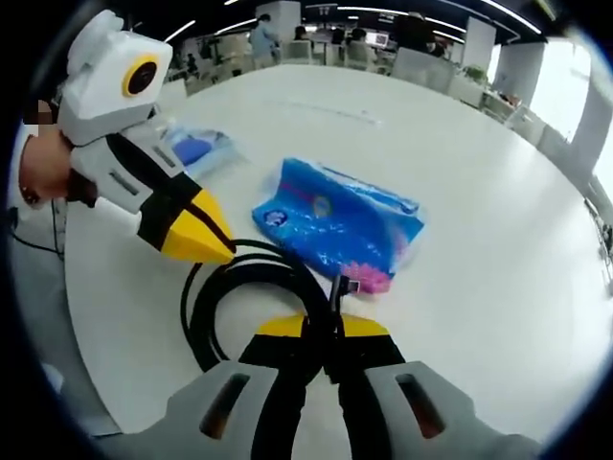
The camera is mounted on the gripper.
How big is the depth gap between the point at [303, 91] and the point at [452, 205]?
From the viewpoint, the point at [303, 91] is farther than the point at [452, 205] by approximately 24.8 centimeters.
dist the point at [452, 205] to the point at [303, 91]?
A string stretched from the point at [452, 205] to the point at [303, 91] would measure 45.3 centimeters.
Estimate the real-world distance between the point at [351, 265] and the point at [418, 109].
A straight line from the point at [351, 265] to the point at [418, 109] would be 45.7 centimeters long.
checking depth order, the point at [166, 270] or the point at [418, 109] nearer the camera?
Checking the point at [166, 270] against the point at [418, 109], the one with less depth is the point at [166, 270].
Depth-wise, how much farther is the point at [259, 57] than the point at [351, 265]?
Taking the point at [351, 265] as the reference, the point at [259, 57] is farther away by 238.2 centimeters.
